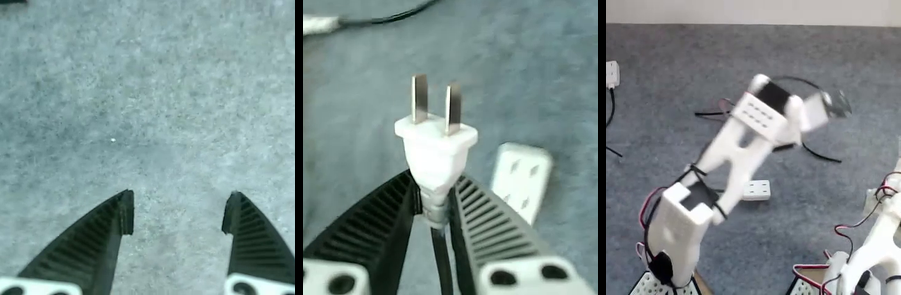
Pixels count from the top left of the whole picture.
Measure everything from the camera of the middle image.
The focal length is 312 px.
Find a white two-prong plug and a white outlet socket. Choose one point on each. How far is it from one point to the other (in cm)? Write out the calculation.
White two-prong plug: at (435, 144), depth ≈ 10.5 cm
White outlet socket: at (521, 180), depth ≈ 19.0 cm
Difference in the image plane ≈ 5.8 cm
Depth difference = 19.0 − 10.5 = 8.5 cm
Total distance = √(difference in the image plane² + depth difference²) = √(5.8² + 8.5²) = 10.3 cm
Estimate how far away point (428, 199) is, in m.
0.118
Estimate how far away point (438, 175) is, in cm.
11.0
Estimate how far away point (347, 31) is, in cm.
19.8
